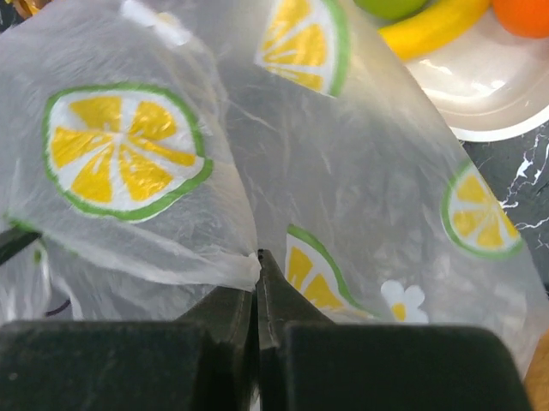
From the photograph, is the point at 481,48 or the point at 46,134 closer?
the point at 46,134

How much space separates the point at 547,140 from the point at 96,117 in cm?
37.0

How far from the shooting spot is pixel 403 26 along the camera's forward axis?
0.330 m

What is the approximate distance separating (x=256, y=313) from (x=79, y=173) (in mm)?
83

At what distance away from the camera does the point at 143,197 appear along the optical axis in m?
0.119

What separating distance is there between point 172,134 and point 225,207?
0.032 m

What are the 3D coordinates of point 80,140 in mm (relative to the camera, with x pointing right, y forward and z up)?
(-68, 127, 23)

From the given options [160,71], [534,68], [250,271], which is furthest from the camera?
[534,68]

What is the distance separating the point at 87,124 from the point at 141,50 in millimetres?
36

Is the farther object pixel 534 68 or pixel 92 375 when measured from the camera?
pixel 534 68

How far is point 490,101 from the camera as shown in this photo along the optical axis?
333 millimetres

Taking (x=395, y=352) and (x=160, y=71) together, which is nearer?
(x=395, y=352)

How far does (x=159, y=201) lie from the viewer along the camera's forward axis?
0.388 feet

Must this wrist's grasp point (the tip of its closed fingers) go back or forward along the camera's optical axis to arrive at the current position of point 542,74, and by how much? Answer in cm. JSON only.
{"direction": "forward", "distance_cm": 16.2}

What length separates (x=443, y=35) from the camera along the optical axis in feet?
1.071

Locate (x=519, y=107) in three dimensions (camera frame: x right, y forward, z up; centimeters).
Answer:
(19.5, 30.2, 7.8)

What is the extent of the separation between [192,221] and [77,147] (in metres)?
0.050

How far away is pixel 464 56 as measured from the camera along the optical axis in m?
0.343

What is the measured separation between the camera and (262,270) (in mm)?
116

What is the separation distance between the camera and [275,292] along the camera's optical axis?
97mm

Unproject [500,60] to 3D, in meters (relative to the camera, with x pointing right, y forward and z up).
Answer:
(0.198, 0.332, 0.128)

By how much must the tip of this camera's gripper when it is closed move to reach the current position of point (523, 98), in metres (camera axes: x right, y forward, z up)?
(0.213, 0.163, 0.109)

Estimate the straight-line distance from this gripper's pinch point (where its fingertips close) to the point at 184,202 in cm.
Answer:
4.3

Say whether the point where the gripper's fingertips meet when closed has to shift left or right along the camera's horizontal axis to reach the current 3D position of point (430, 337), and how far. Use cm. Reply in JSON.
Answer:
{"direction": "right", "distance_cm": 2.1}

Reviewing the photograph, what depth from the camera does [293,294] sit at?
97 mm

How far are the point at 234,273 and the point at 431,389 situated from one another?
8.2 centimetres

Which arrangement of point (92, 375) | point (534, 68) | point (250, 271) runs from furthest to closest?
1. point (534, 68)
2. point (250, 271)
3. point (92, 375)
